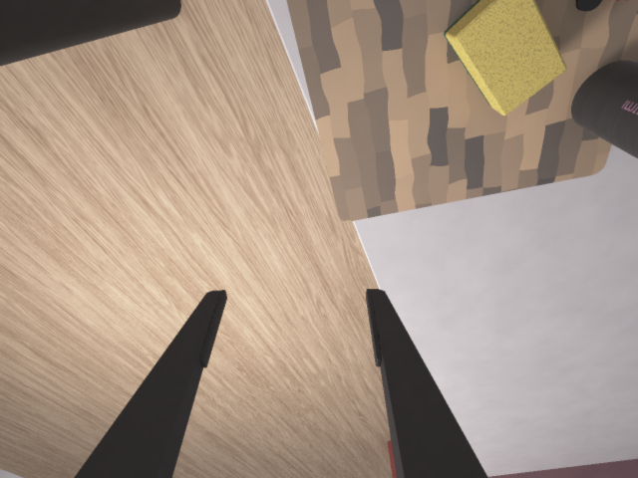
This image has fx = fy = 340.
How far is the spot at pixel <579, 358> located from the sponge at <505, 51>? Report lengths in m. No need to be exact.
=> 0.62
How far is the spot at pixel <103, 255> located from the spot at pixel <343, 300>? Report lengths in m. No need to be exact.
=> 1.22
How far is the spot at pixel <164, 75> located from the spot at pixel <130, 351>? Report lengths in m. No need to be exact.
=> 1.73
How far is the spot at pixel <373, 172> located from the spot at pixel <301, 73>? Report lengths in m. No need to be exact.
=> 0.14
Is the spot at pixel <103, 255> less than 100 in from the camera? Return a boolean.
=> true
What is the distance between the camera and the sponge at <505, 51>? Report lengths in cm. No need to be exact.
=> 29
